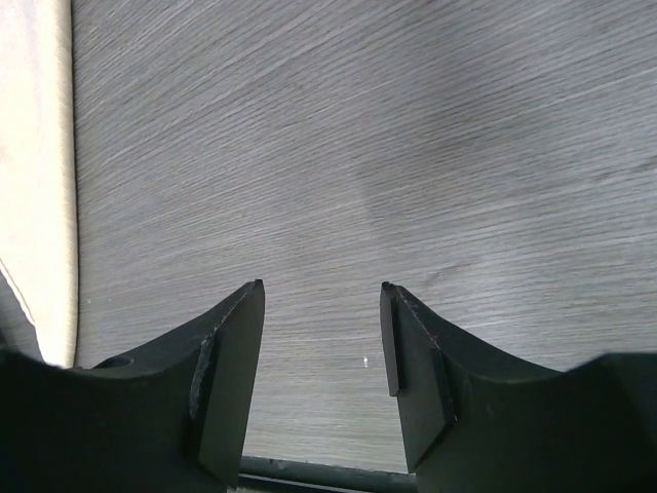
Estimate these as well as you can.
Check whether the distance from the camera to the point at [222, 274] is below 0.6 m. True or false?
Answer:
True.
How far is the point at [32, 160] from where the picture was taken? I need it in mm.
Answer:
343 mm.
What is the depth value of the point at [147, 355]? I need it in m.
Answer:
0.078 m.
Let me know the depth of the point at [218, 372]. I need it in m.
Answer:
0.090 m.
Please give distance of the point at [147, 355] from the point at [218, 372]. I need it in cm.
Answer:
1.7 cm.
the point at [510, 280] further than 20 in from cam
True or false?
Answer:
False.
